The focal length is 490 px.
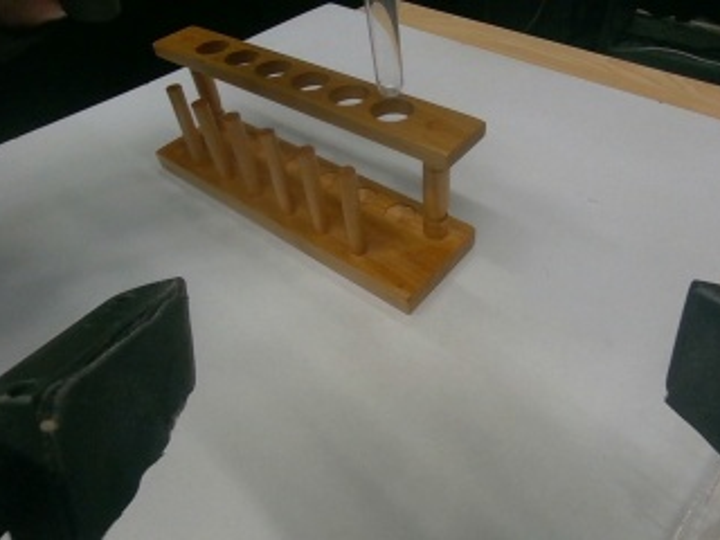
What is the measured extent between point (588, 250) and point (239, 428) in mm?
218

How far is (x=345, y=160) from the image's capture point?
1.223ft

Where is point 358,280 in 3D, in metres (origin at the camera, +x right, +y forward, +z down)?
(0.000, 0.282, 0.006)

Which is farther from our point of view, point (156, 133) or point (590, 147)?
point (156, 133)

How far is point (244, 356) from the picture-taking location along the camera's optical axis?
0.851 feet

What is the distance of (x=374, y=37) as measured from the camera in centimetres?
22.8

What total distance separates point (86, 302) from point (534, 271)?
26.5 cm

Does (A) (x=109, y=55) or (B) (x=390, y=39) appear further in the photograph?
(A) (x=109, y=55)

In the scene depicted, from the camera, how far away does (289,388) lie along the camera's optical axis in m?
0.24

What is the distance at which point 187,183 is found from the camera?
14.60 inches

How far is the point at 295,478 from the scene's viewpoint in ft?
0.70

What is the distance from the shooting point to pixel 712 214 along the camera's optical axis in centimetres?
29.7

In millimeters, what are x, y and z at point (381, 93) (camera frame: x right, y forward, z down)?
(12, 259, -94)

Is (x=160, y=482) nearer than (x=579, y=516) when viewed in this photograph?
No

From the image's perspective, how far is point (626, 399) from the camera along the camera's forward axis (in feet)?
0.73

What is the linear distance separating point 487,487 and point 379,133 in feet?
0.56

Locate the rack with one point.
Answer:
[318, 169]

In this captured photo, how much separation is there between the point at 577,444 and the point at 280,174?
21.0 cm
